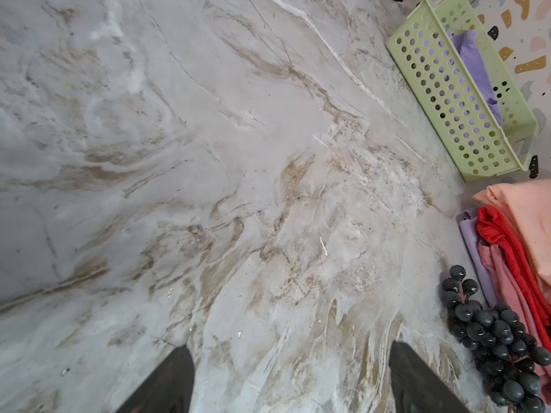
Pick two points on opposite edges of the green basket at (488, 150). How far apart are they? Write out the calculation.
Real span ≈ 27.3 cm
Edges: (417, 6), (513, 171)
Span in pixels = √((513 − 417)² + (171 − 6)²) = 191 px
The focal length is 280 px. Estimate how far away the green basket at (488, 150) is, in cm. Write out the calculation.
Depth = focal length × real span / span in pixels = 280 × 27.3 / 191 = 40.0 cm
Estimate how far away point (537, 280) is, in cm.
37.5
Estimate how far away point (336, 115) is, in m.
0.351
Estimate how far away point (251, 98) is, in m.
0.284
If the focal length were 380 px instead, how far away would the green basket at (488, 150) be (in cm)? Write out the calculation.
Depth = focal length × real span / span in pixels = 380 × 27.3 / 191 = 54.3 cm
